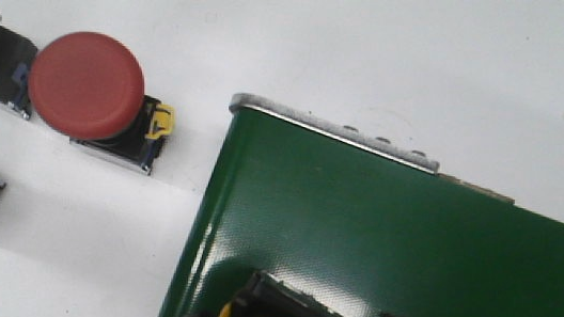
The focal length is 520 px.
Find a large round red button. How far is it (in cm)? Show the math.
Location: (84, 77)
Edge pixels: (29, 85), (143, 85)
Apparent size = 143 - 29 = 114 px
True size ≈ 3.8 cm
Depth = focal length · true size / apparent size = 520 · 3.8 / 114 = 17.3 cm
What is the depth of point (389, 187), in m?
0.200
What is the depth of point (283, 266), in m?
0.193
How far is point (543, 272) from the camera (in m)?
0.204
